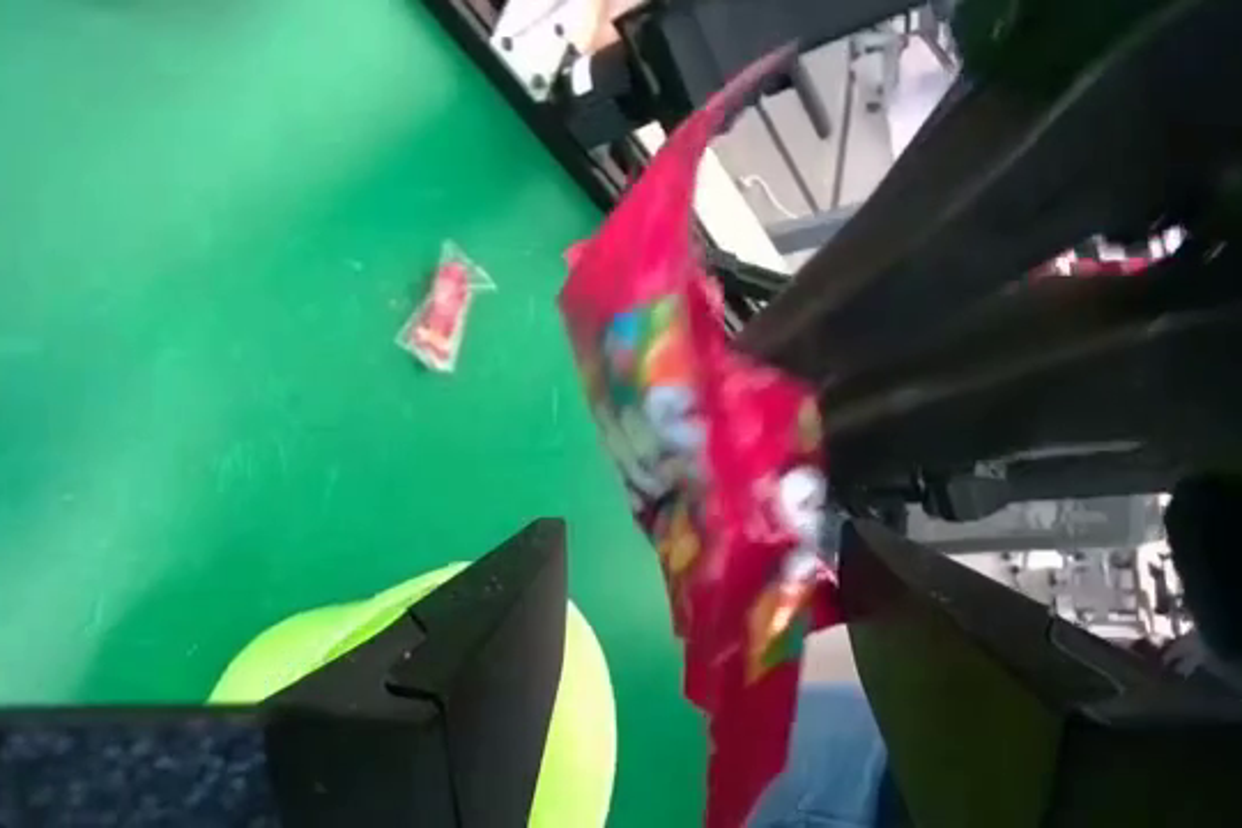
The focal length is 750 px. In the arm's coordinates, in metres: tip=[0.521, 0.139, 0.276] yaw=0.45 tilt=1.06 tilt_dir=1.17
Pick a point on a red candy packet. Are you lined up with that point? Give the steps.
Red candy packet: at (707, 417)
Where the gripper would land, going straight down: (68, 593)
Offset right in the image: about -0.033 m, ignoring height (the point only appears right of the landing spot because of the viewpoint)
Offset up in the image: about 0.009 m
Image right, in the arm's axes = (cos(yaw), sin(yaw)) = (cos(0.45), sin(0.45)) = (0.900, 0.435)
Image up, in the arm's axes = (-sin(yaw), cos(yaw)) = (-0.435, 0.900)
Move = offset right * image right + offset up * image up = -0.033 * (0.900, 0.435) + 0.009 * (-0.435, 0.900) = (-0.034, -0.006) m
New position = tip + move = (0.521, 0.139) + (-0.034, -0.006) = (0.487, 0.133) m
Length of the move = sqrt((-0.034)^2 + (-0.006)^2) = 0.035 m
Lined up (within 0.02 m)? 0.035 >= 0.02, so no
